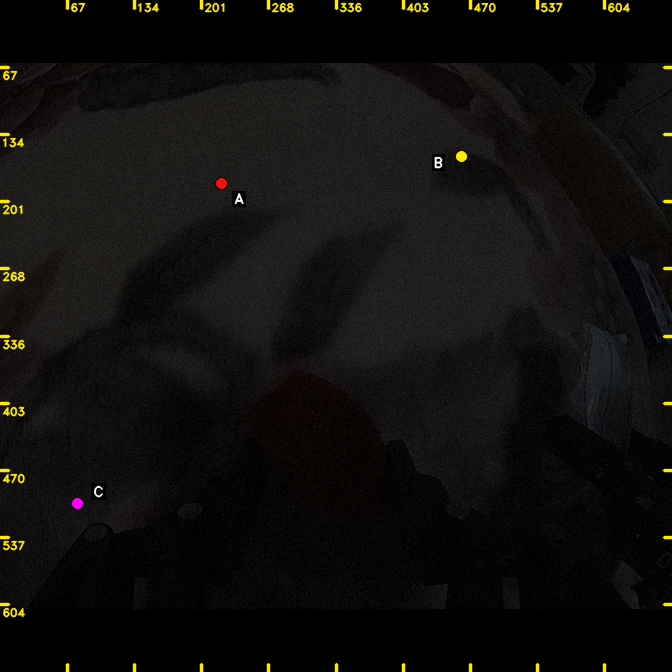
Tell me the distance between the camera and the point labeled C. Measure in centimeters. The camera sees the point labeled C at a depth of 9.9cm.
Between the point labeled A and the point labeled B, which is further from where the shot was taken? Comparing the point labeled B with the point labeled A, the object at greater depth is the point labeled B.
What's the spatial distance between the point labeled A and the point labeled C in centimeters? The distance separating the point labeled A and the point labeled C is roughly 17.7cm.
